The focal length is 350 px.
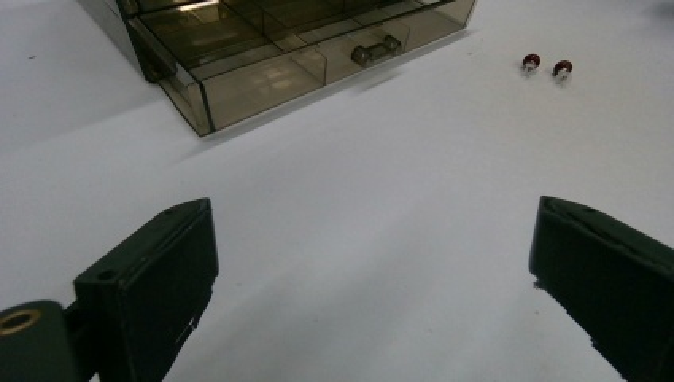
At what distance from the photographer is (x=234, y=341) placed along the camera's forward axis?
11.8 cm

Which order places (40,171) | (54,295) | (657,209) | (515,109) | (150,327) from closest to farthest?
1. (150,327)
2. (54,295)
3. (40,171)
4. (657,209)
5. (515,109)

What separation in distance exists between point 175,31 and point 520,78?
0.740 feet

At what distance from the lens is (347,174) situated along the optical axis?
0.170 metres

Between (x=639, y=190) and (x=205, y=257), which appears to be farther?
(x=639, y=190)

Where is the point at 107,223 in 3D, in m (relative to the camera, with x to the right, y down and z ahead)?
(-0.094, 0.013, 0.141)

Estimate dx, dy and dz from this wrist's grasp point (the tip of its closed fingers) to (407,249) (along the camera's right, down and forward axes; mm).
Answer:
(20, 17, 33)

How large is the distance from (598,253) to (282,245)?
105 millimetres

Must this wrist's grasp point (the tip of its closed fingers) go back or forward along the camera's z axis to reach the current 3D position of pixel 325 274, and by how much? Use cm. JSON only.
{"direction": "forward", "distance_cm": 2.3}

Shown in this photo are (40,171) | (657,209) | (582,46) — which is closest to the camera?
(40,171)

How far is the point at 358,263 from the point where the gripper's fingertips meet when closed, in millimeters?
35

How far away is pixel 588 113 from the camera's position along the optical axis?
223 millimetres

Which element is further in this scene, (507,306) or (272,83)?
(272,83)

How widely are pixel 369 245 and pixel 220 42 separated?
16.2 centimetres

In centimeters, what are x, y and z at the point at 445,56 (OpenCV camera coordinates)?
(7.9, -9.8, 25.0)

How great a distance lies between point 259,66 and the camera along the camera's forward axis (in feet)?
0.548

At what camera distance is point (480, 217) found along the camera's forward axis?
16.1 cm

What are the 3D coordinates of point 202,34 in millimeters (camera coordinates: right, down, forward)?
(-81, -94, 206)

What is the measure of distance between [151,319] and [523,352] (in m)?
0.124

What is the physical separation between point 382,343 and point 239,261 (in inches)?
2.44

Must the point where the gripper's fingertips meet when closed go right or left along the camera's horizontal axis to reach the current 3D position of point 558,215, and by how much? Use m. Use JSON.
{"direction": "right", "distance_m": 0.040}

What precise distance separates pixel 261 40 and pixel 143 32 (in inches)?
3.13

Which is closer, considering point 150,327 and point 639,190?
point 150,327

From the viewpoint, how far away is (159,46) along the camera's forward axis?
16.5 cm

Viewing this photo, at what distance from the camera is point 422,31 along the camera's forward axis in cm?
23.7

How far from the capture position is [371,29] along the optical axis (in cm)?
20.0

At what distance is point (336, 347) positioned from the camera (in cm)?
11.9
